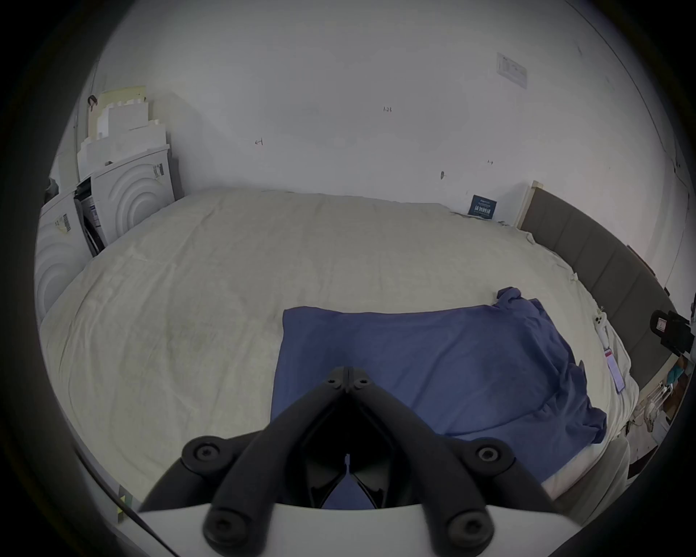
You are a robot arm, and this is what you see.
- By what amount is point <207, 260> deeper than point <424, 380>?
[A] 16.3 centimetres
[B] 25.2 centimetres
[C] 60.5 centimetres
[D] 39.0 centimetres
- A
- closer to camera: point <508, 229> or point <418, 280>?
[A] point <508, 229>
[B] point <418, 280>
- B
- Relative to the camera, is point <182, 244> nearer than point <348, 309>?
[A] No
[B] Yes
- A
